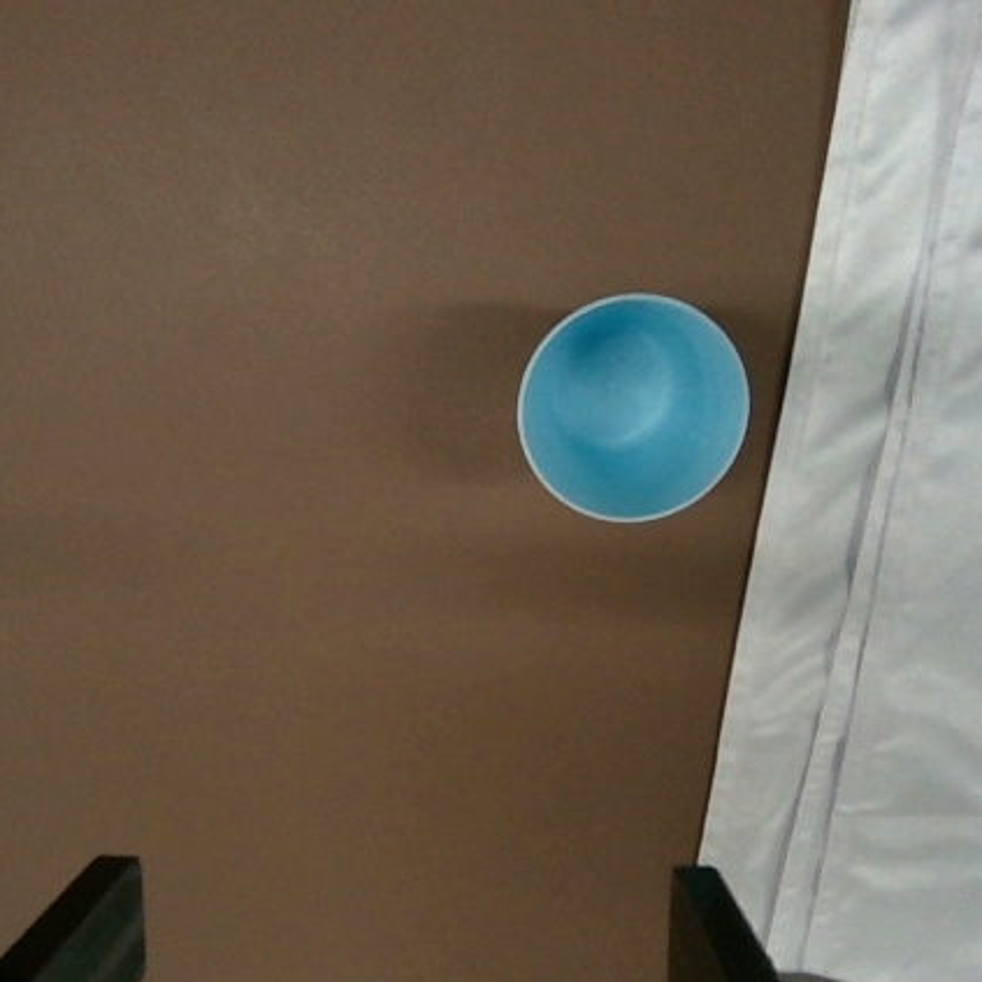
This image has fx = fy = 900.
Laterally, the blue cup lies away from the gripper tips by 8.2 cm right.
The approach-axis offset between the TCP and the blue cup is 22.9 cm.
